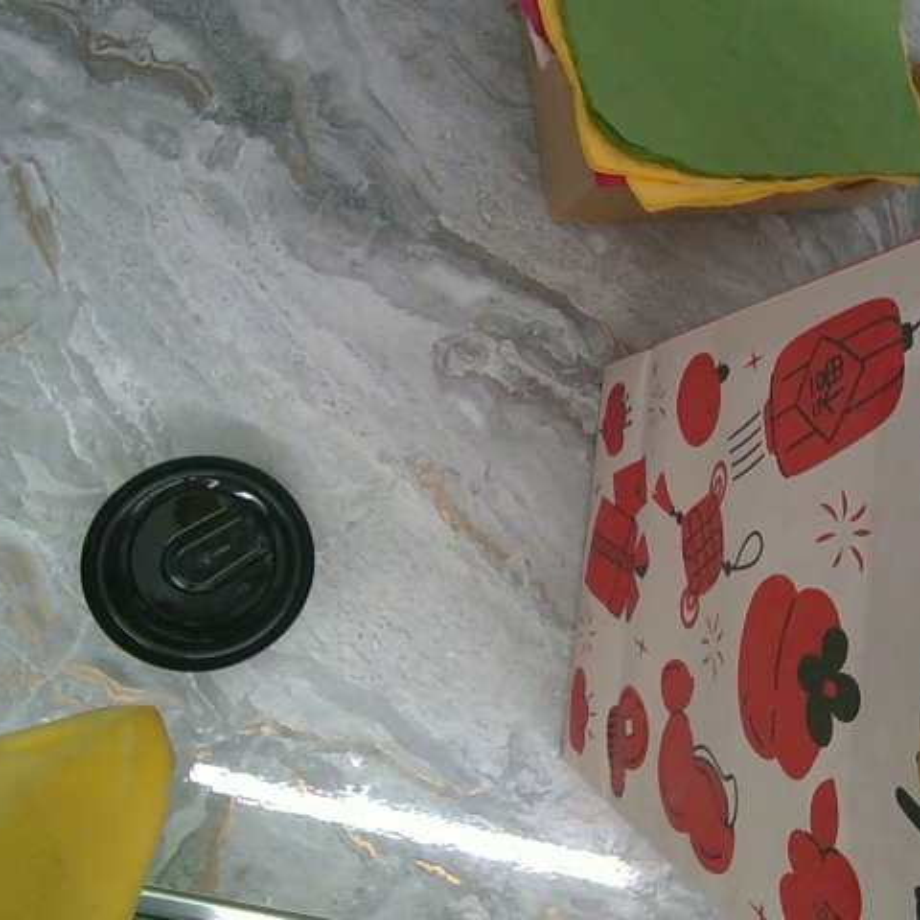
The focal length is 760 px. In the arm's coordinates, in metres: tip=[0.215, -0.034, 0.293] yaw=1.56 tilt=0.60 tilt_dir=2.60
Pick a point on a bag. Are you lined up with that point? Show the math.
Bag: pixel (828, 577)
Going straight down, the gripper lands at: (349, 567)
Error right in the image ≈ 0.112 m
Error up in the image ≈ 0.009 m
Image right, in the arm's axes = (cos(yaw), sin(yaw)) = (cos(1.56), sin(1.56)) = (0.011, 1.000)
Image up, in the arm's axes = (-sin(yaw), cos(yaw)) = (-1.000, 0.011)
Move = error right × image right + error up × image up = 0.112 × (0.011, 1.000) + 0.009 × (-1.000, 0.011) = (-0.008, 0.112) m
Target = tip + move = (0.215, -0.034) + (-0.008, 0.112) = (0.207, 0.078) m
Distance to move = √((-0.008)² + 0.112²) = 0.112 m
Lined up (within 0.02 m)? 0.112 ≥ 0.02, so no
